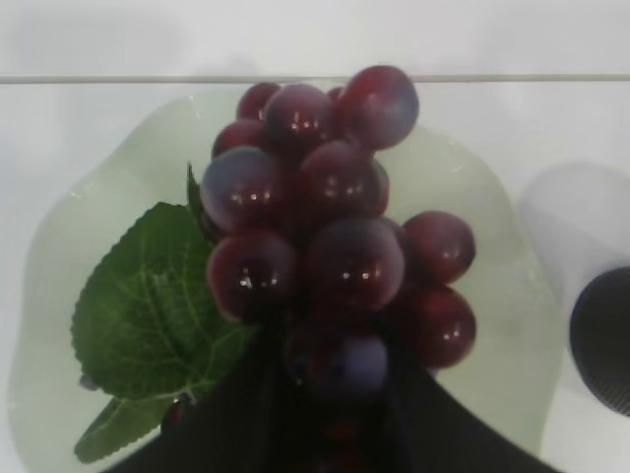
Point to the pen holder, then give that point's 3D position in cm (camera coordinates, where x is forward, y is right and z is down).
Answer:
[602, 340], at (23.2, 13.7, 5.7)

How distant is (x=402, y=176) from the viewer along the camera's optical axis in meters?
0.269

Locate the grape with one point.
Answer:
[325, 227]

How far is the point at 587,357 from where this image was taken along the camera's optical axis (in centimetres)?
24.5

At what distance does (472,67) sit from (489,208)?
0.085 meters

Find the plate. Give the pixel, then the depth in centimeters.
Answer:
(472, 197), 26.9 centimeters

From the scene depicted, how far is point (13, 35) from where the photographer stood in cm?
27.2

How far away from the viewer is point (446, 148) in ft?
0.901

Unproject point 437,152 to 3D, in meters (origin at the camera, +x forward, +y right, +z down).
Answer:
(0.274, 0.069, -0.038)

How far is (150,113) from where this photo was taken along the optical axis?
26.7cm

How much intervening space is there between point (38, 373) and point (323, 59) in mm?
220

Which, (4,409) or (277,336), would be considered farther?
(4,409)

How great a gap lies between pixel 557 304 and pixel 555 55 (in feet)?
0.483

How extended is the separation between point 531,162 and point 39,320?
272 millimetres

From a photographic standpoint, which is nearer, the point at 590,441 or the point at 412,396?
the point at 412,396

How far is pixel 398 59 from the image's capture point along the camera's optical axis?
0.284 meters

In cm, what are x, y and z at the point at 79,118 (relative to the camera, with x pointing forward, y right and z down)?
(26.4, -12.8, -5.5)

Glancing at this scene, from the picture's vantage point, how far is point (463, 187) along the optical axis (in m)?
0.270

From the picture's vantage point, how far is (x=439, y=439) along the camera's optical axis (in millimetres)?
69
